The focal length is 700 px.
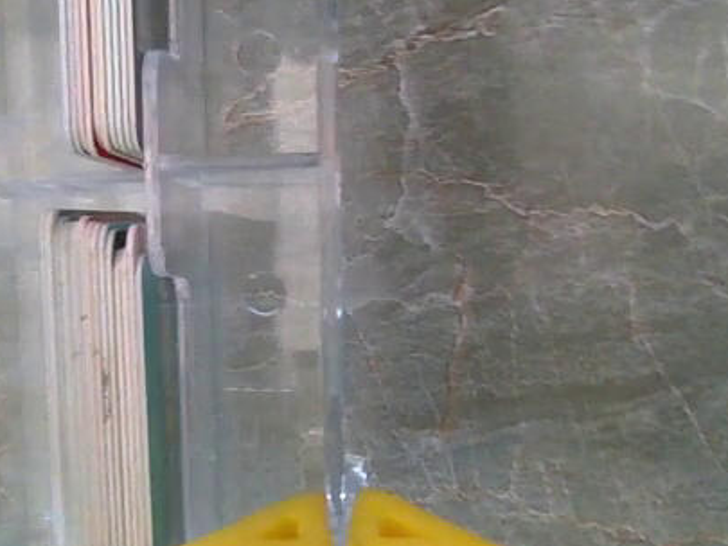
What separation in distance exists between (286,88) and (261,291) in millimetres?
53

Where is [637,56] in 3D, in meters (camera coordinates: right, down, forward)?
(0.057, -0.046, 0.148)

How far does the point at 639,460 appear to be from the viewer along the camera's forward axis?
0.507 feet

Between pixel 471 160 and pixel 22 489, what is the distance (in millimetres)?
187

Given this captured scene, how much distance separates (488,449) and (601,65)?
0.298 ft

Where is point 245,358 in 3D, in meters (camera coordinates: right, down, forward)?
(-0.031, 0.023, 0.186)

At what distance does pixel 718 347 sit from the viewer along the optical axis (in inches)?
5.76

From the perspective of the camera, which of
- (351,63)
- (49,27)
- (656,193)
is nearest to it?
(656,193)

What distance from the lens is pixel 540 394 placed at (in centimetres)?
16.2

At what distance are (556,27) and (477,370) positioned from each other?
3.13 inches

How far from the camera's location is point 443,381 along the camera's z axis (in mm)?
171

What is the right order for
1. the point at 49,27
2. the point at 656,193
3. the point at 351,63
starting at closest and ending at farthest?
the point at 656,193
the point at 351,63
the point at 49,27

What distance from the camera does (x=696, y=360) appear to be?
14.8 cm

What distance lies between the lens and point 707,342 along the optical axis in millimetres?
147

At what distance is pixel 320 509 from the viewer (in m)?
0.085

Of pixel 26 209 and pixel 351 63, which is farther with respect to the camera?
pixel 26 209

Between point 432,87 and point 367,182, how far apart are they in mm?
28

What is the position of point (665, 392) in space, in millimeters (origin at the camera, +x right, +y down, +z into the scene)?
(64, 25, 151)

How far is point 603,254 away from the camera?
15.4cm

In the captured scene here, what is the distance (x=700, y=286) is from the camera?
14.7 centimetres

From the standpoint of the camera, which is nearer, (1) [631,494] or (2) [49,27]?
(1) [631,494]

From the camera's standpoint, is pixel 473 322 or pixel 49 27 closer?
pixel 473 322
